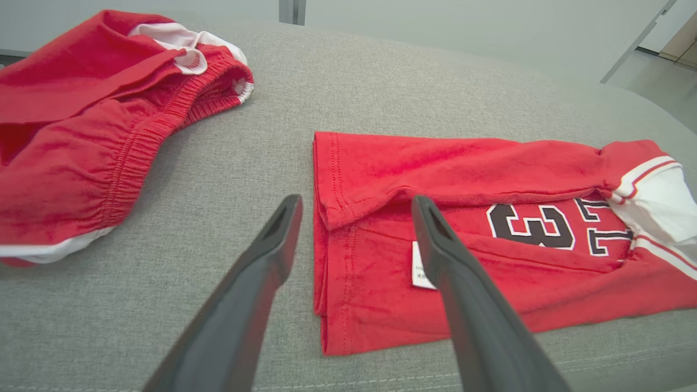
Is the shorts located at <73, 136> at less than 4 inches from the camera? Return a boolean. false
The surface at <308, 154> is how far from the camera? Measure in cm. about 22.3 centimetres
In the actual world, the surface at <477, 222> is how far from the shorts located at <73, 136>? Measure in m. about 0.270 metres
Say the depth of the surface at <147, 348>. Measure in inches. about 6.0 inches
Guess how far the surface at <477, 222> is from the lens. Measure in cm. about 21.6 centimetres
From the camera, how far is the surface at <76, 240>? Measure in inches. about 5.6 inches
